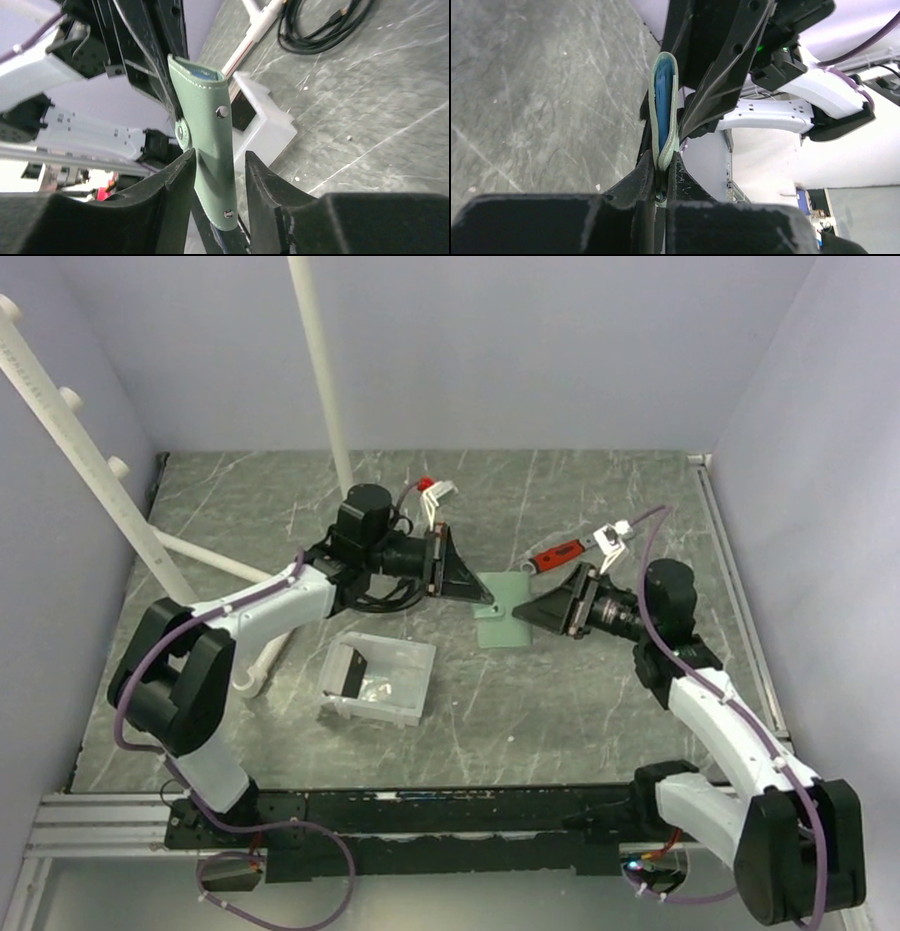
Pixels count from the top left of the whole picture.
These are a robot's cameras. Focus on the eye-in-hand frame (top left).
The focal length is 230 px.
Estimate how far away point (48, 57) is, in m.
0.278
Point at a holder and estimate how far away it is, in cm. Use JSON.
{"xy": [209, 132], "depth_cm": 12.9}
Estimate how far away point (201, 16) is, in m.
0.753
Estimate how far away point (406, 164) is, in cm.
23.2
